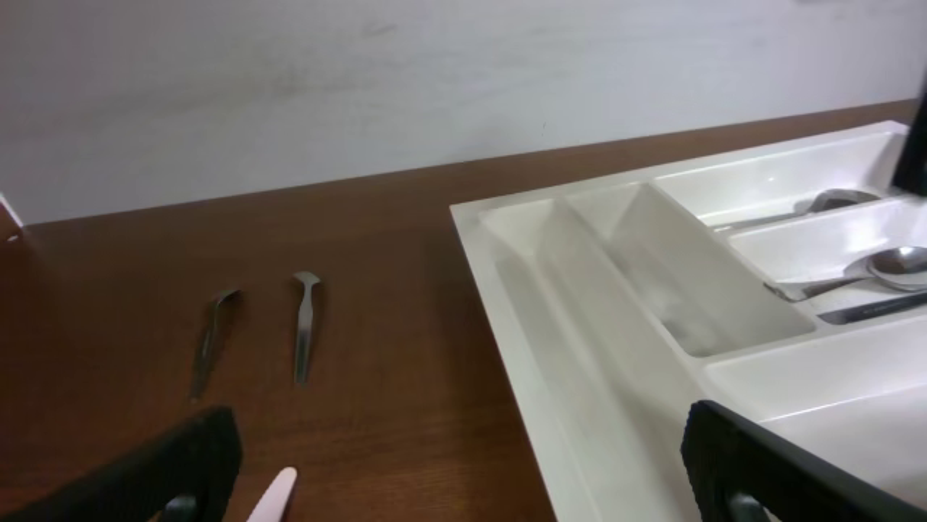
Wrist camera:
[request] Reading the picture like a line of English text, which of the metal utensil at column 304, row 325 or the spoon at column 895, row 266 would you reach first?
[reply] the metal utensil
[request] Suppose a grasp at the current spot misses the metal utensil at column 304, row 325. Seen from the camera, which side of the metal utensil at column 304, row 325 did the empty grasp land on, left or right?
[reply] right
